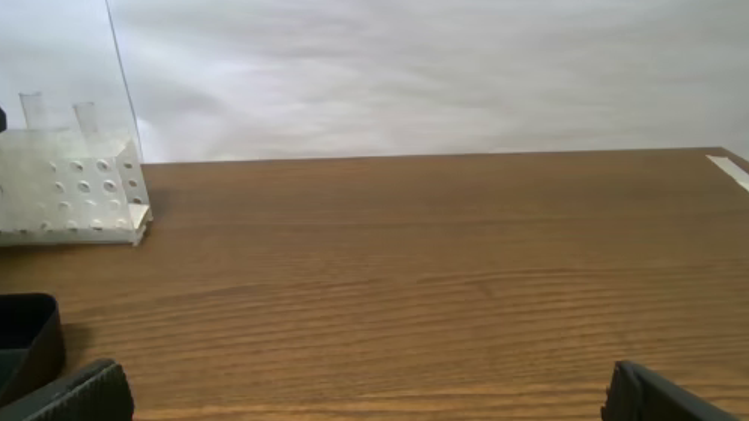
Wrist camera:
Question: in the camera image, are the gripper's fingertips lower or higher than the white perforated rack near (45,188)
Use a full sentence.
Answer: In the camera image, the gripper's fingertips appear lower than the white perforated rack near (45,188).

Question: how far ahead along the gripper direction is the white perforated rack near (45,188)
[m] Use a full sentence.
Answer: Looking down the gripper's axis, the fingertips are behind the white perforated rack near (45,188) by 0.288 m.

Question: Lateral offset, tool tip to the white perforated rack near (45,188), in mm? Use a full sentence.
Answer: Measured left/right from the fingertips, the white perforated rack near (45,188) sits 297 mm left.

